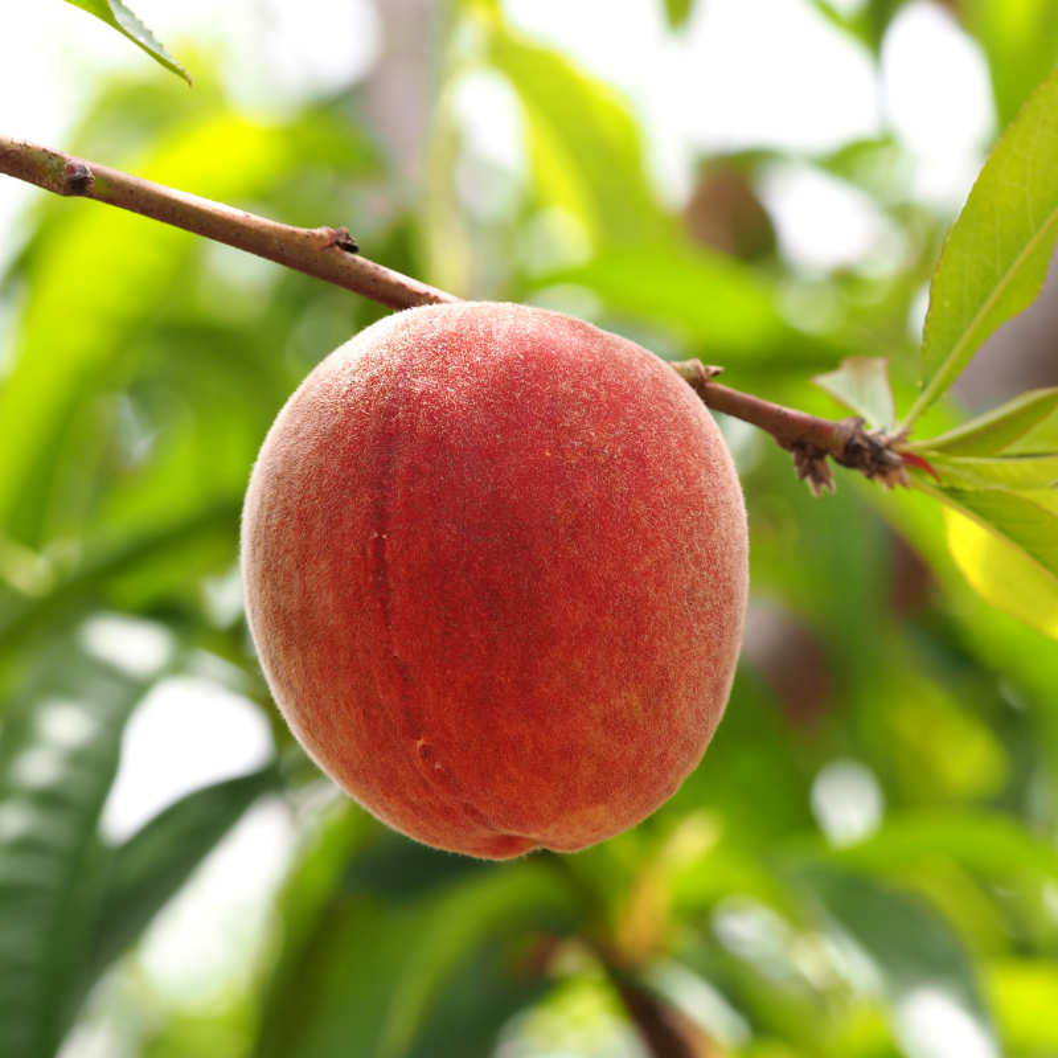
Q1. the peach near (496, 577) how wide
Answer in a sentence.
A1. The peach near (496, 577) has a width of 6 cm.

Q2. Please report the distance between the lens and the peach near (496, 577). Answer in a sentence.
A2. From where the picture was taken, the peach near (496, 577) is about 22 cm away.

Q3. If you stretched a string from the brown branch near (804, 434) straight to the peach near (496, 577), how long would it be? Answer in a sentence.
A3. The distance of the brown branch near (804, 434) from the peach near (496, 577) is about 5 cm.

